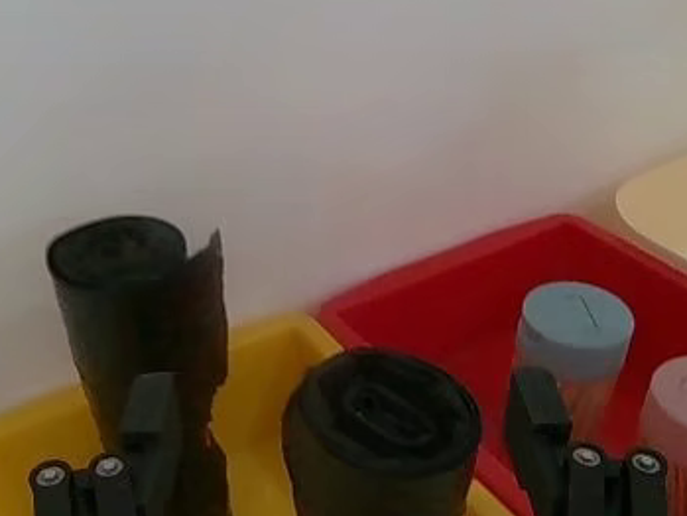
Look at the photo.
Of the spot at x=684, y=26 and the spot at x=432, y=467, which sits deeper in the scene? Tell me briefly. The spot at x=684, y=26 is deeper.
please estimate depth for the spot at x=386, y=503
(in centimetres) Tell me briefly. Maybe 18 cm.
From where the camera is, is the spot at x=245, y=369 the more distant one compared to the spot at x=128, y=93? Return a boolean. True
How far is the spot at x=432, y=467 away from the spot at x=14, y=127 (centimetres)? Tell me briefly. About 19 cm.
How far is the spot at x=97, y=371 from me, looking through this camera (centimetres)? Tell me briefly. It's about 25 cm away.
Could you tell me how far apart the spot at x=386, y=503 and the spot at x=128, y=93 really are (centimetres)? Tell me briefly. About 19 cm.
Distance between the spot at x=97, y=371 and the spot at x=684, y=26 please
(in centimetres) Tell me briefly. Around 39 cm, point to point.
